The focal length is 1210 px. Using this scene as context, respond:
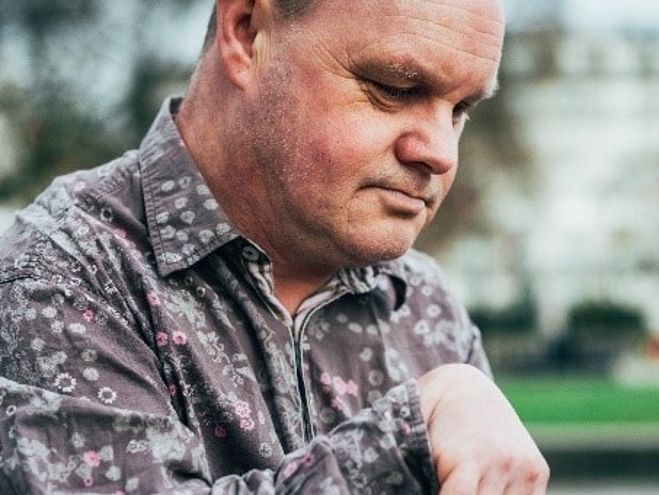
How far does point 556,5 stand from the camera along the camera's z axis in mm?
27662

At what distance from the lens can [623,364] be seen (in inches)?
1459

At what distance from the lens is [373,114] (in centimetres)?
142

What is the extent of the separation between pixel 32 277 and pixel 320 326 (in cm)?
42

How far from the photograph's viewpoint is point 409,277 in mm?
1796

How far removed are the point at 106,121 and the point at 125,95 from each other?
64cm

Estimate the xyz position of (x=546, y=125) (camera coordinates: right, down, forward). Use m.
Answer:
(13.43, -7.53, 74.47)

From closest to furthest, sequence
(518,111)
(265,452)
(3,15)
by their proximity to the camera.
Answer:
(265,452) → (3,15) → (518,111)

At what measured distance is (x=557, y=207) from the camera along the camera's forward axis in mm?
75041

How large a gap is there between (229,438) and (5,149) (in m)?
21.8

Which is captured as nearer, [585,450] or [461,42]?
[461,42]

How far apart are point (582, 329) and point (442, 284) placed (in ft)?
129

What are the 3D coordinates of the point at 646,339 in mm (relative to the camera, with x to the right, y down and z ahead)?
(11646, 3386, 43683)

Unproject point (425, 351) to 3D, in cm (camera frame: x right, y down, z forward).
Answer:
(14, 15, 173)

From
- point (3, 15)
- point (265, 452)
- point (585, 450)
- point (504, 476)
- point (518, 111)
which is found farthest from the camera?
point (518, 111)

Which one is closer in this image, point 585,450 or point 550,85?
point 585,450

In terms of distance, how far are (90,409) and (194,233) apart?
35cm

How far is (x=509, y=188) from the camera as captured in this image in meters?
29.2

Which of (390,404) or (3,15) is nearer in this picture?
(390,404)

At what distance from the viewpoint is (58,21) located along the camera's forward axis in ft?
70.4

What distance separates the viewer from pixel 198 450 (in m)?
1.29

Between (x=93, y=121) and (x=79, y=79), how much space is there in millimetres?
777

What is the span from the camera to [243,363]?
1467mm
